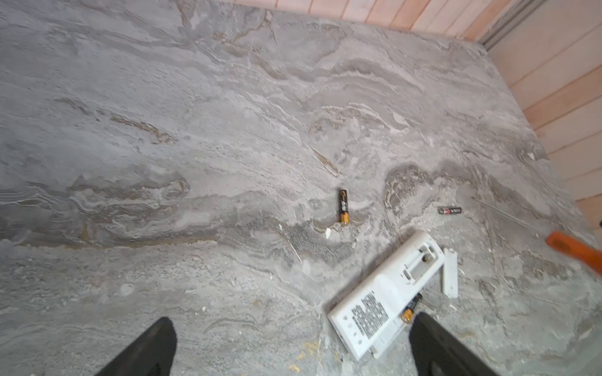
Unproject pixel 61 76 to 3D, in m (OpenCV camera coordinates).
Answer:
(-0.264, -0.115, 0.256)

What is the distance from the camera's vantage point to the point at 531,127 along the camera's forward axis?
604mm

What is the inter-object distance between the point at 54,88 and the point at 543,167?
85.9cm

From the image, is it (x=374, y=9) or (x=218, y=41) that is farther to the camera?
(x=374, y=9)

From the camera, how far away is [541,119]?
0.638 metres

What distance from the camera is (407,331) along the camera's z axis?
29.5 centimetres

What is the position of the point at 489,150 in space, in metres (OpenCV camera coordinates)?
(0.379, -0.070, 0.501)

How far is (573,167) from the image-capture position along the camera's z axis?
597 millimetres

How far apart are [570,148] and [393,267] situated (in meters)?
0.634

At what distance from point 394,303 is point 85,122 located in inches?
15.22

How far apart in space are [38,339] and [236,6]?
452mm

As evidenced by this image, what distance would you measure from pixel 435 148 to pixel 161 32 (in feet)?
1.526

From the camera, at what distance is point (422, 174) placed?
40.4 cm

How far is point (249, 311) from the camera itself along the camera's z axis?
241 millimetres

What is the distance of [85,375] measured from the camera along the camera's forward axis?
18.2 cm

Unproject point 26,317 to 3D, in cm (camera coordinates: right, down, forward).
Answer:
(-22.0, 9.7, 18.2)

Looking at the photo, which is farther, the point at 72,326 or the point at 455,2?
the point at 455,2

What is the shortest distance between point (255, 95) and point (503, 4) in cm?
70.4

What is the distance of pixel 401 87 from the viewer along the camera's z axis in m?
0.469

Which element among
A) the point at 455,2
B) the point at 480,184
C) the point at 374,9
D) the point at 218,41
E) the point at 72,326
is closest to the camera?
the point at 72,326

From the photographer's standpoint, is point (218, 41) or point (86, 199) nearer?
point (86, 199)

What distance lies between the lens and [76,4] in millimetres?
293

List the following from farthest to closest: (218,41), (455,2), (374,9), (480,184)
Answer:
(455,2), (374,9), (480,184), (218,41)
